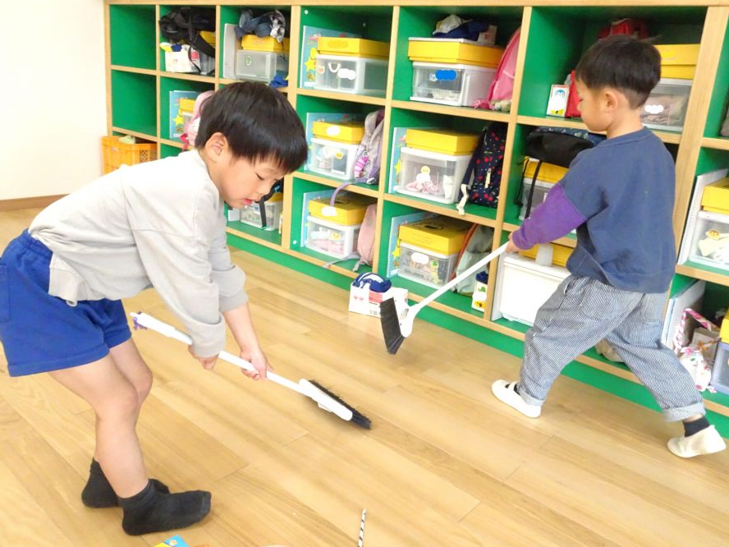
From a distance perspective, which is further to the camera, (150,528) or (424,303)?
(424,303)

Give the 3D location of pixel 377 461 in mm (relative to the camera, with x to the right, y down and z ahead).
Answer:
(31, 449, 1511)

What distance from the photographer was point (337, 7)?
2.55m

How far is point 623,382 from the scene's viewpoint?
6.25 feet

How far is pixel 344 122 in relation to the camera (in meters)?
2.83

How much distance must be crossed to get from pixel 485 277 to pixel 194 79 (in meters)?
1.85

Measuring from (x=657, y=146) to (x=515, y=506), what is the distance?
934 millimetres

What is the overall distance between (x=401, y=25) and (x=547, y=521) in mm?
1715

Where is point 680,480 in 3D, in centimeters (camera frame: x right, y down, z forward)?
(78, 51, 154)

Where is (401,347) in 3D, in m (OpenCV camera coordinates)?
(0.12, 0.25, 2.15)

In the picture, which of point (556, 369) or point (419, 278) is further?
point (419, 278)

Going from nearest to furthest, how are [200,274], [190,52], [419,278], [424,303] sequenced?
1. [200,274]
2. [424,303]
3. [419,278]
4. [190,52]

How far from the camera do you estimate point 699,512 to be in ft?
4.68

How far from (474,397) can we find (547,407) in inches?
8.5

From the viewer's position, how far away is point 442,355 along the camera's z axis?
6.94ft

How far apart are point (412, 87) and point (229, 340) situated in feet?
3.83

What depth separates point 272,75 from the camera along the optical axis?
287 centimetres

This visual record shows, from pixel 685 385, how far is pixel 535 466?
471mm

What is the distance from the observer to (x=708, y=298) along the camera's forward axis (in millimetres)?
2082

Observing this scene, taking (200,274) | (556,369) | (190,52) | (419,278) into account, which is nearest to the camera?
(200,274)

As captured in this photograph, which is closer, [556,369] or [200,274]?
[200,274]

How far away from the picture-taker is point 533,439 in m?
1.67

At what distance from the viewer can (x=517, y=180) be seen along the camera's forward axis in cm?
210
